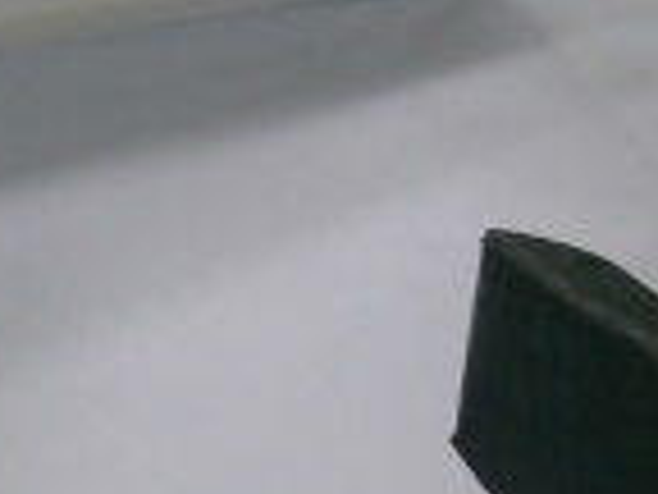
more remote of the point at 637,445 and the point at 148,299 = point at 148,299
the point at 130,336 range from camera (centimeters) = 24
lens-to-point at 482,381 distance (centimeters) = 12
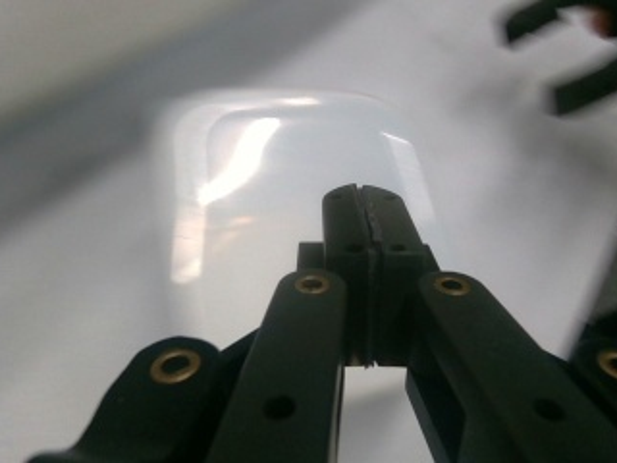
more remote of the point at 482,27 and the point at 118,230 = point at 482,27
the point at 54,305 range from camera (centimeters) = 18
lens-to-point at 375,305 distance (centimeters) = 9
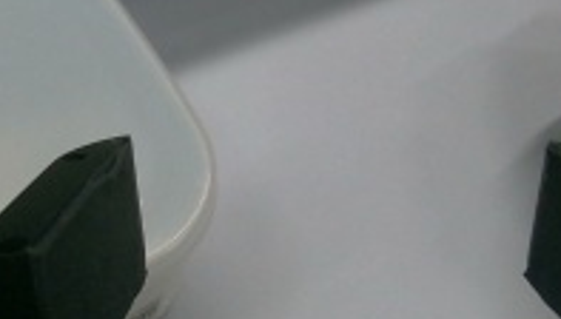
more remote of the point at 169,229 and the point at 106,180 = point at 169,229
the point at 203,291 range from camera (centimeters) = 20
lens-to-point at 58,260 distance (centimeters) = 7
